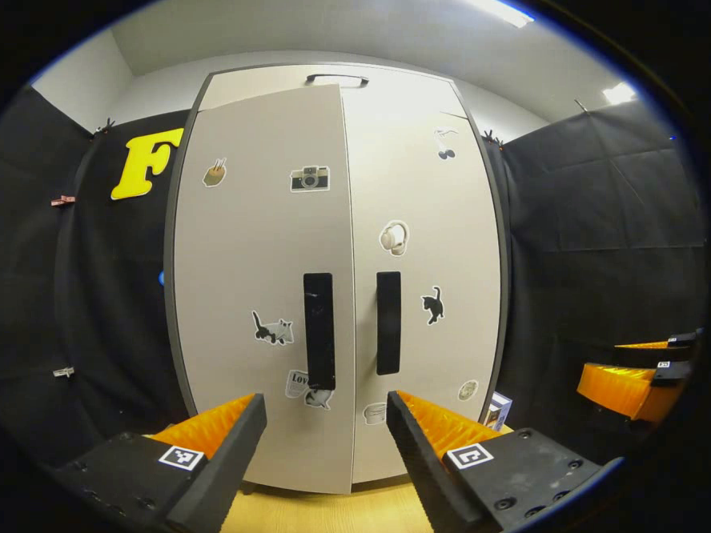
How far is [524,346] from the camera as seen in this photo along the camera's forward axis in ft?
2.782

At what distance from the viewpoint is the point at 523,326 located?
889 mm

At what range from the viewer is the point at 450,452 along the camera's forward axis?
0.067 m

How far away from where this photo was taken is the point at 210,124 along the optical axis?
1.040ft

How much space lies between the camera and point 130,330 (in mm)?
596

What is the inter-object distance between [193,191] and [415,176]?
0.323 meters

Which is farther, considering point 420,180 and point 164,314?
point 164,314

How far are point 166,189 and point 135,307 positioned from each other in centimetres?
48.3

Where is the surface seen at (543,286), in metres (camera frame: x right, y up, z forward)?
(0.790, -0.079, 0.854)

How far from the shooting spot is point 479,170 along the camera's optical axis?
1.190 feet

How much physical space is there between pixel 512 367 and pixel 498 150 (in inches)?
47.67

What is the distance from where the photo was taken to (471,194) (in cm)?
35.6

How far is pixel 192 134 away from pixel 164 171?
1.823 feet

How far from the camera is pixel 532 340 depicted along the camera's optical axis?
82.9 centimetres

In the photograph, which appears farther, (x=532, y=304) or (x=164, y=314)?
(x=532, y=304)

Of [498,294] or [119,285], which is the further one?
[119,285]

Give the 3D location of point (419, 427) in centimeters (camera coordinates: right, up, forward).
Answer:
(3.4, -8.6, 9.6)
